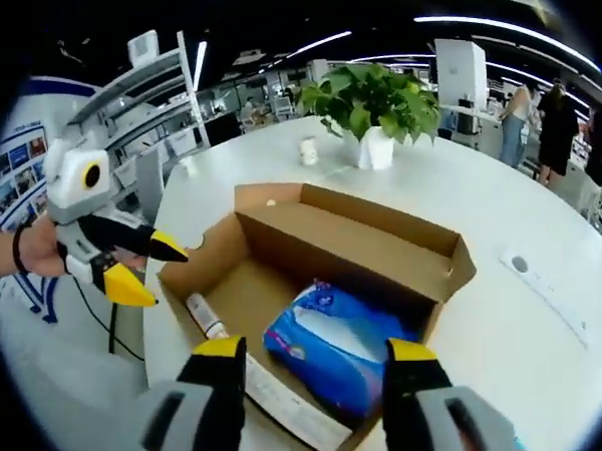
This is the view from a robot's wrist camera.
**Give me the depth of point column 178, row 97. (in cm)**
217.3

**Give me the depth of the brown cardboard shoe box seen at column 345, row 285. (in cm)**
21.2

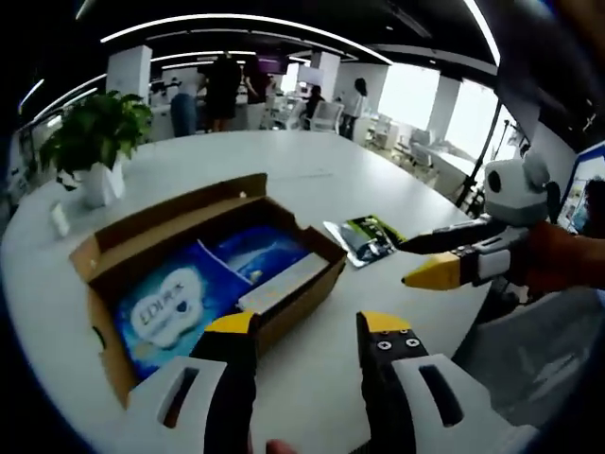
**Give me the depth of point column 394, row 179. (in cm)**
72.4

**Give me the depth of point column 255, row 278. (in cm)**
21.5

